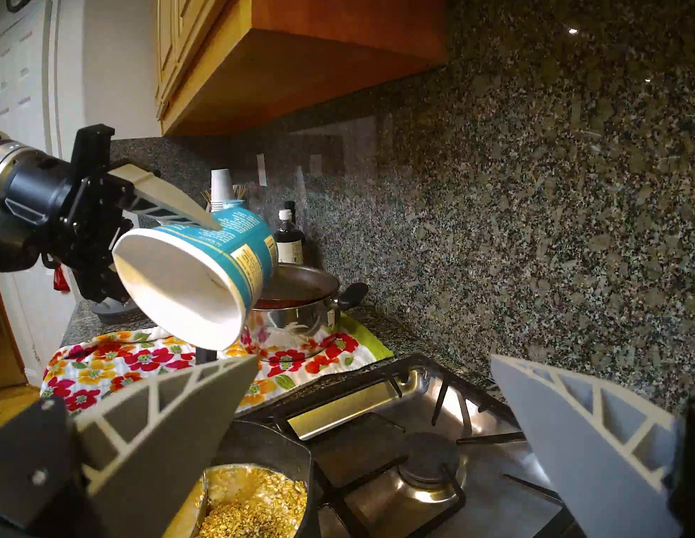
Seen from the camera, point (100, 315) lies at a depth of 73.2 centimeters.
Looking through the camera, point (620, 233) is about 30.7 centimeters away.
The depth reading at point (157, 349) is 62.1 centimeters.
